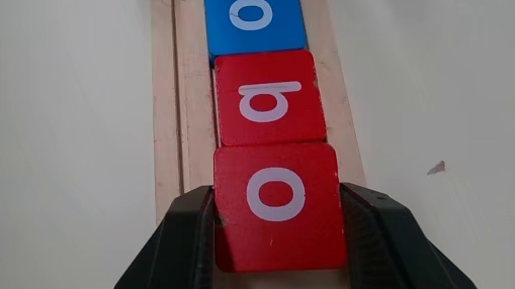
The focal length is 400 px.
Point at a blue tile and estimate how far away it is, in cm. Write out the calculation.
Location: (257, 3)
Edges: (207, 20), (301, 8)
Size in pixels = √((301 − 207)² + (20 − 8)²) = 95 px
True size ≈ 2.8 cm
Distance = focal length × true size ÷ size in pixels = 400 × 2.8 ÷ 95 = 11.8 cm
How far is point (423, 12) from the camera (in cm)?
12.9
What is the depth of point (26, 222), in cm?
11.0
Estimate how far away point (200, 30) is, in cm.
12.0
